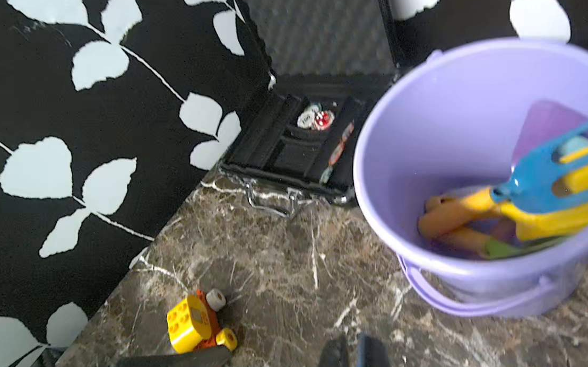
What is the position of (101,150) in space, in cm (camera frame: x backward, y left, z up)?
(-67.5, 32.5, 5.7)

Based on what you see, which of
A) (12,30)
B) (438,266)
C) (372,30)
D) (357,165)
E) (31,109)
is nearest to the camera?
(438,266)

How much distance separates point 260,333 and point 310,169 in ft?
0.728

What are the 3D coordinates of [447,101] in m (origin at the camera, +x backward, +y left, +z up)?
(-0.342, -0.159, 0.079)

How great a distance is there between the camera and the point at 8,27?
0.554m

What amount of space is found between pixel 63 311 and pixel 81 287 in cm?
4.3

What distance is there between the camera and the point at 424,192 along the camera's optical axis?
399mm

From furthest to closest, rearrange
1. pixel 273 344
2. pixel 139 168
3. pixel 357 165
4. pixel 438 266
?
1. pixel 139 168
2. pixel 273 344
3. pixel 357 165
4. pixel 438 266

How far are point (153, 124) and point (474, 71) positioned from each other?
58.6 centimetres

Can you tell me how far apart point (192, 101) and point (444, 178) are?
52.8 centimetres

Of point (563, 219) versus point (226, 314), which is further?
point (226, 314)

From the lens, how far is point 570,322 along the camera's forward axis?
1.014 ft

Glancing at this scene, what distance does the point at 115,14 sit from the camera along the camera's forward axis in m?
0.624

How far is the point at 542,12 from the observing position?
406mm

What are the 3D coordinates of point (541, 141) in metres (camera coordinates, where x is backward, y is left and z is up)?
(-0.292, -0.225, 0.035)

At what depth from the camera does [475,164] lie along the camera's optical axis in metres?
0.403

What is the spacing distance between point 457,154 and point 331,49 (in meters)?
0.299

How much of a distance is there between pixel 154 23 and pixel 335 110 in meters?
0.355

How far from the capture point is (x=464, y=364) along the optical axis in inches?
13.54

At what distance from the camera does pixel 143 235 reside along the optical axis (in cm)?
76.5

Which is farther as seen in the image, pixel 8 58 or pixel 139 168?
pixel 139 168

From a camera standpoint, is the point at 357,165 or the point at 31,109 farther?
the point at 31,109

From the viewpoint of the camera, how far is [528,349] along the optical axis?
319mm
